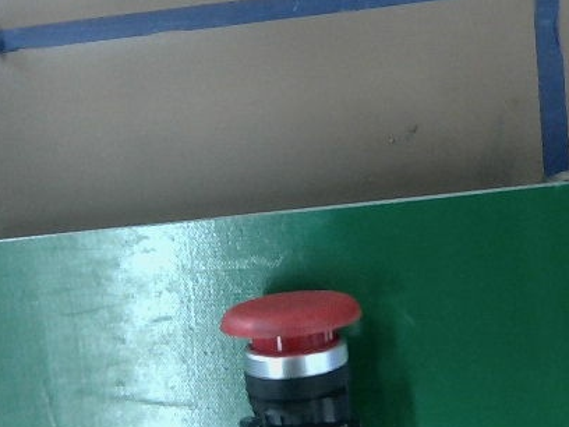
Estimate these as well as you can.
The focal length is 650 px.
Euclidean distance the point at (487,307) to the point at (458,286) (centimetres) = 1.0
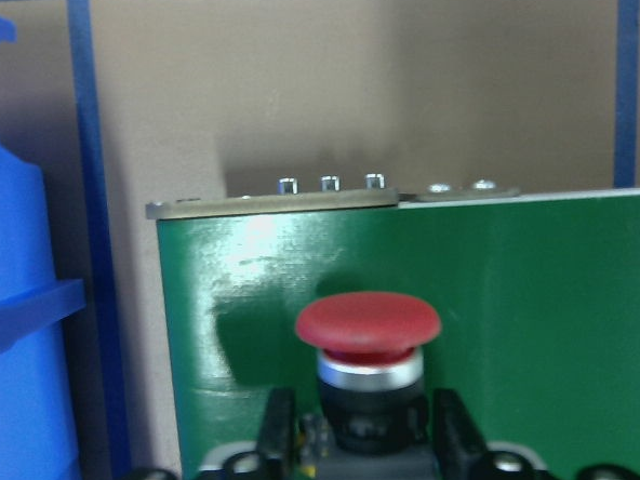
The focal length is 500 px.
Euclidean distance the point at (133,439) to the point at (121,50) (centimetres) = 18.0
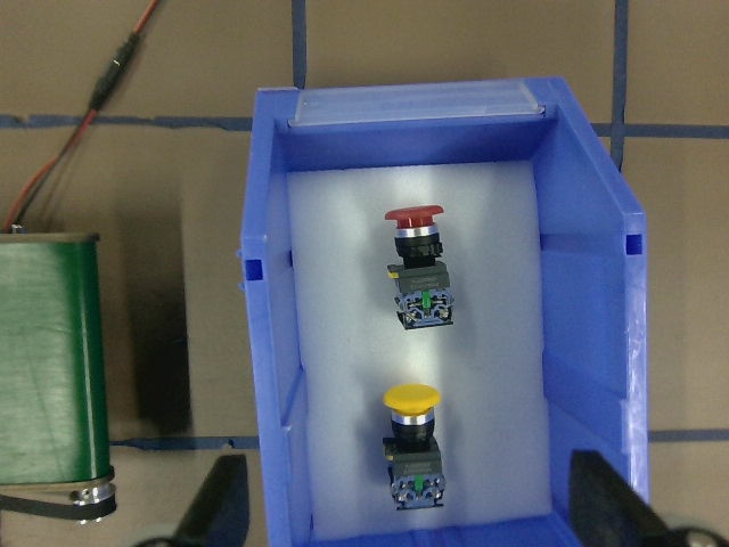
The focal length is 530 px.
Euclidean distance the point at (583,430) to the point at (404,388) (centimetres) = 12.3
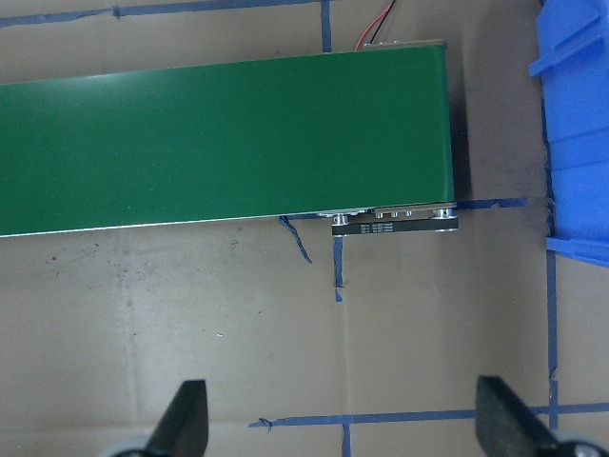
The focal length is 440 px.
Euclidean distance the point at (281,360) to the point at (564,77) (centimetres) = 41.9
